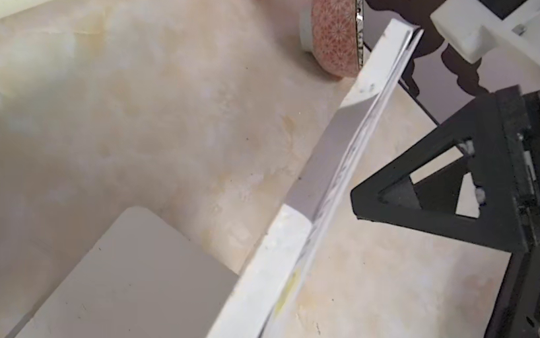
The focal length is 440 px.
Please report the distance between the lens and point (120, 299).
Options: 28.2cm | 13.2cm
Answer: 28.2cm
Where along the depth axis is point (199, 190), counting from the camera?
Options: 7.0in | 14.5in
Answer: 14.5in
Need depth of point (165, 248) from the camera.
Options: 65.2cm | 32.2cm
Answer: 32.2cm
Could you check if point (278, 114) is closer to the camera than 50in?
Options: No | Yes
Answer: Yes
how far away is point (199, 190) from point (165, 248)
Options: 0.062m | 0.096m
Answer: 0.062m
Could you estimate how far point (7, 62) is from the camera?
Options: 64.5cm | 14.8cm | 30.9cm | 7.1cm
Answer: 30.9cm
